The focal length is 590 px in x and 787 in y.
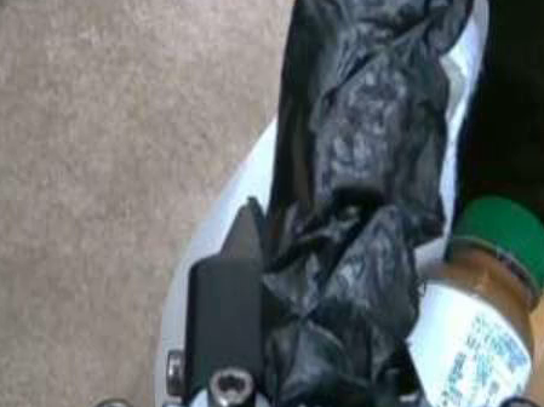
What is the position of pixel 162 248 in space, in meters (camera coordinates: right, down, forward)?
(-0.095, 0.029, 0.501)

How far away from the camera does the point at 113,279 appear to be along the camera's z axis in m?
0.470

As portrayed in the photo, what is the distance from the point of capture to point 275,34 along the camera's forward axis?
67.7cm

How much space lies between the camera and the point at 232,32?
0.648m

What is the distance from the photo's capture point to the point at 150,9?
612 mm

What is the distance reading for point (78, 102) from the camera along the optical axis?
1.729ft

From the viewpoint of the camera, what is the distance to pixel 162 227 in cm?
51.0

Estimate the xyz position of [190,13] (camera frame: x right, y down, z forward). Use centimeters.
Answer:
(-8.9, -15.1, 63.2)

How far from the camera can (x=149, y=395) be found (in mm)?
444

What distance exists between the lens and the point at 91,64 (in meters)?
0.551

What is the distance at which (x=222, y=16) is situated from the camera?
0.650m

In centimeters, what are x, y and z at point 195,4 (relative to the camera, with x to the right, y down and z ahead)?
(-8.5, -16.1, 64.2)
